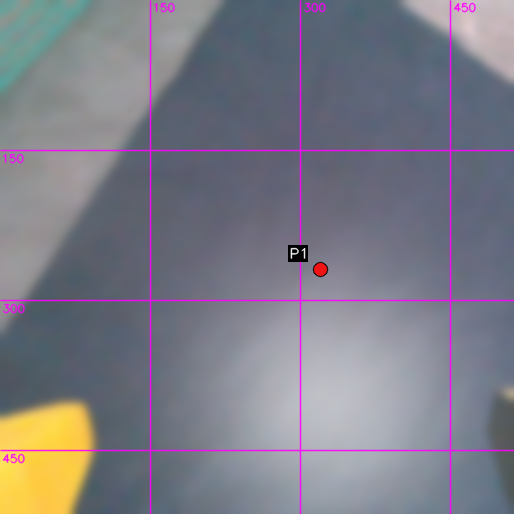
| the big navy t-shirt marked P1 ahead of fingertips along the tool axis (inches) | 5 |
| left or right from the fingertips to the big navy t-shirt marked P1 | right |
